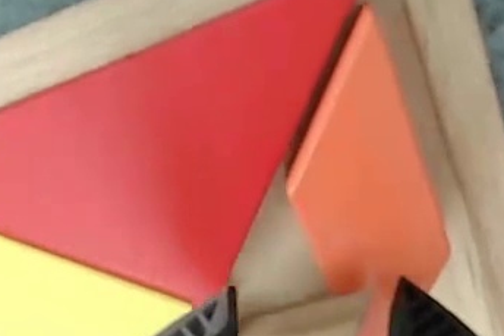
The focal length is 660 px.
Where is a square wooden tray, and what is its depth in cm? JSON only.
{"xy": [478, 96], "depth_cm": 11.2}
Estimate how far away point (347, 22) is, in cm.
10.9
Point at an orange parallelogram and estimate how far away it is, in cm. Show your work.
Position in the image: (368, 190)
Edge pixels: (299, 219), (431, 175)
Span in pixels = √((431 - 299)² + (219 - 175)²) = 139 px
True span ≈ 2.4 cm
Distance = focal length · true span / span in pixels = 660 · 2.4 / 139 = 11.4 cm
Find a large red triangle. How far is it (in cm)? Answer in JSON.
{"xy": [120, 156], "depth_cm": 11.3}
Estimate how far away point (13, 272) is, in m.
0.123
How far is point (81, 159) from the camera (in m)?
0.113
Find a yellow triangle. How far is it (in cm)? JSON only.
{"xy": [32, 317], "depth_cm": 12.7}
